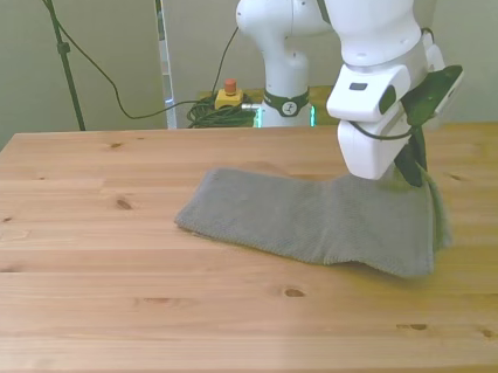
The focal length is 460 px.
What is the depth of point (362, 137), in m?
0.51
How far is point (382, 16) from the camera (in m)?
0.46
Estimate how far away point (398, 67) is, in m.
0.49
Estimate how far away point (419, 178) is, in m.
0.62
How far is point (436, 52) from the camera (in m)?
0.57
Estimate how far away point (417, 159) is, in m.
0.61
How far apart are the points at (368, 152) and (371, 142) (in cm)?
1.3
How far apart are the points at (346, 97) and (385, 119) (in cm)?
5.9
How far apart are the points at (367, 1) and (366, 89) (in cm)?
9.1
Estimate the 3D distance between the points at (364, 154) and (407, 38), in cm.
13.1
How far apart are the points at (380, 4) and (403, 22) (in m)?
0.04
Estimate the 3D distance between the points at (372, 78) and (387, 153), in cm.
9.5
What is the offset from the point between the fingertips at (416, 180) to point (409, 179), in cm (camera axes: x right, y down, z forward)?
-1.3, -0.2, -0.8
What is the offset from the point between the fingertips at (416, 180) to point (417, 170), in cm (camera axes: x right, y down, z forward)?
-1.0, -1.5, -2.6
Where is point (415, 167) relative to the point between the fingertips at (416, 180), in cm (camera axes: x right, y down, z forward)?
-1.5, -1.8, -3.1
